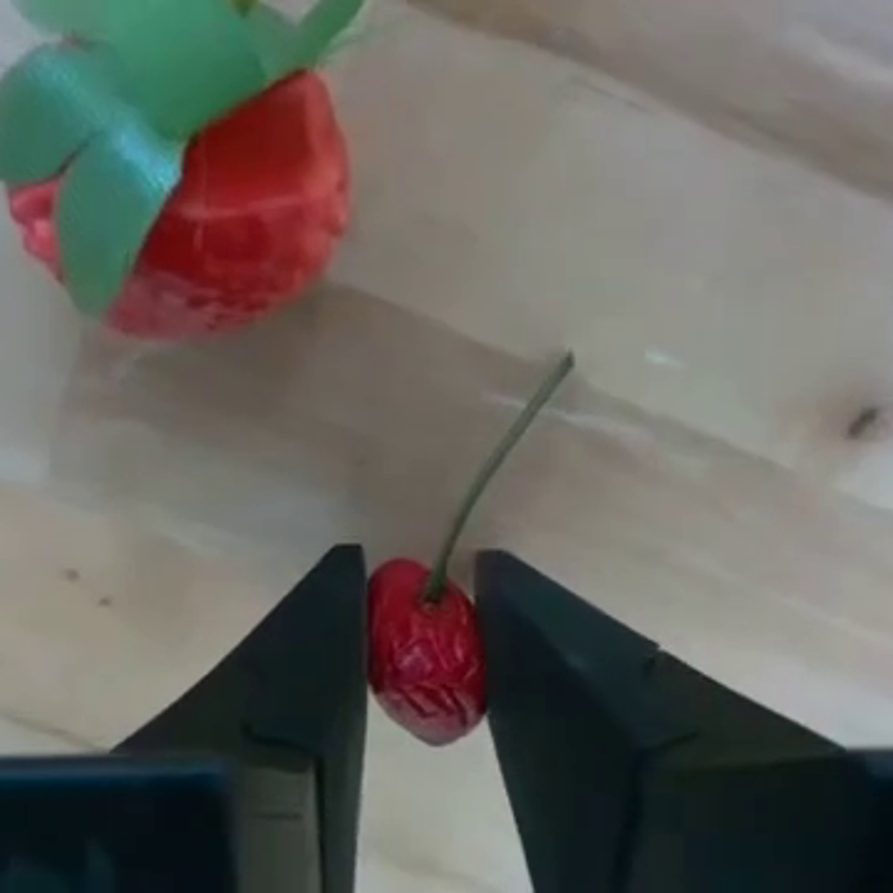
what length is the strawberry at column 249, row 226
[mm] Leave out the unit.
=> 25
